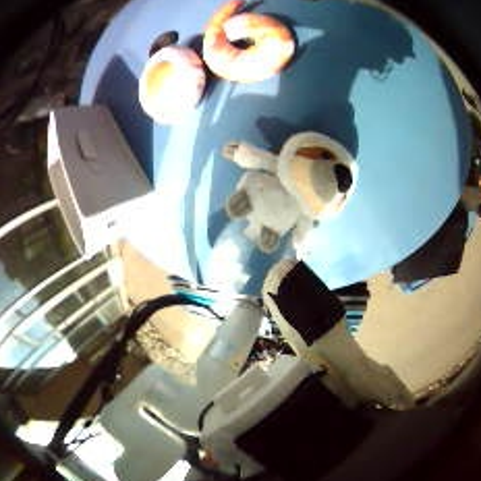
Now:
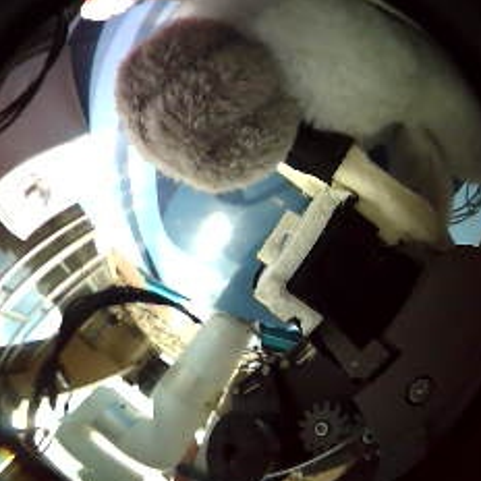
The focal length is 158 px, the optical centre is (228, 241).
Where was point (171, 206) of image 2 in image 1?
[215, 233]
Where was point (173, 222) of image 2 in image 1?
[216, 241]
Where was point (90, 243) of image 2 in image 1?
[102, 275]
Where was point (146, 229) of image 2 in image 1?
[196, 247]
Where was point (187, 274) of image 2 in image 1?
[221, 271]
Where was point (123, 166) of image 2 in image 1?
[185, 213]
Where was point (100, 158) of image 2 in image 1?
[164, 207]
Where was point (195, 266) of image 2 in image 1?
[227, 264]
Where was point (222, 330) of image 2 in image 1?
[243, 313]
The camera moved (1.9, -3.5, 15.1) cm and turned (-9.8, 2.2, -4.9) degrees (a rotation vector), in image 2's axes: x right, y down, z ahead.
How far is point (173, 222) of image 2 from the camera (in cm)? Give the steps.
In image 1: (216, 241)
Lens distortion: small
With the camera's turn undone = (216, 241) rotated by (9.8, -2.2, 4.9) degrees = (211, 212)
Disparity in x = 211 - 173 = 38 px
Pixels from centre = 211 - 228 = -17 px
Depth = (focal length * move right - pixels from centre * move ahead) / disparity = (158 * 1.9 - (-17) * 15.1) / 38 = (300.2 - (-256.7)) / 38 = 556.9 / 38 = 14.7 cm
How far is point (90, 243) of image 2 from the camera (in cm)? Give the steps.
In image 1: (102, 275)
Lens distortion: too large to triangulate
Estimated depth: about 233.7 cm
